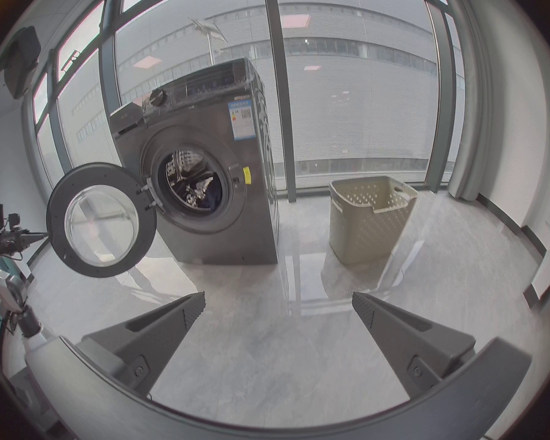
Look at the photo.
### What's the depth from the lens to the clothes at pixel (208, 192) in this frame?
About 676 mm from the camera.

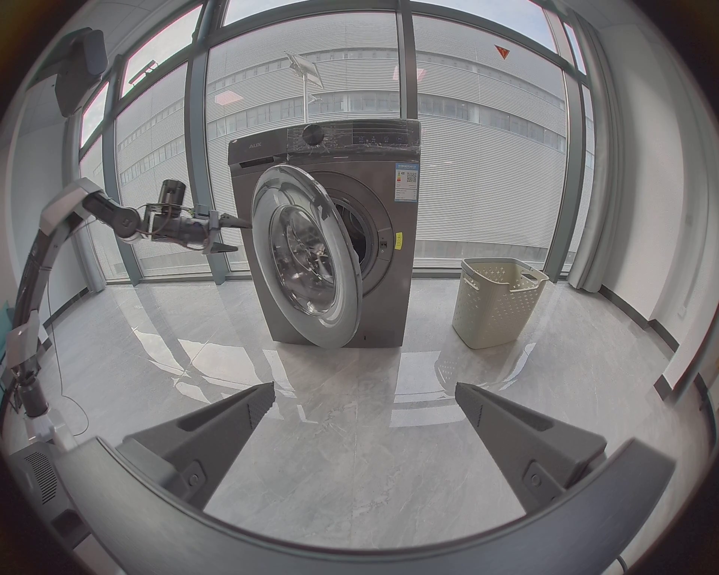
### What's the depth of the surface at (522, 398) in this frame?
About 537 mm from the camera.

